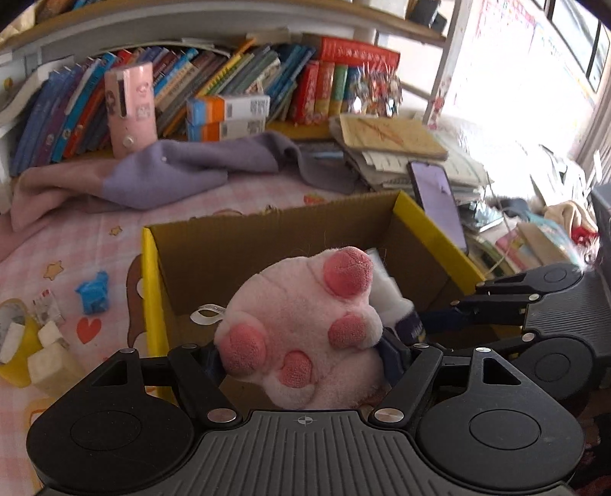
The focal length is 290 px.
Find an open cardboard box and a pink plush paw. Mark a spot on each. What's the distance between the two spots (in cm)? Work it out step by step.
Open cardboard box: pixel (267, 244), depth: about 24.7 cm
Pink plush paw: pixel (305, 336), depth: about 11.2 cm
Gap in the image plane: about 5.7 cm
Depth gap = 24.7 - 11.2 = 13.5 cm
Total distance = sqrt(gap in the image plane^2 + depth gap^2) = sqrt(5.7^2 + 13.5^2) = 14.7 cm
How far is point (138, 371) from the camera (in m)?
0.074
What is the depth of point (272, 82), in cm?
48.7
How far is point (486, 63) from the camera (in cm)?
81.5
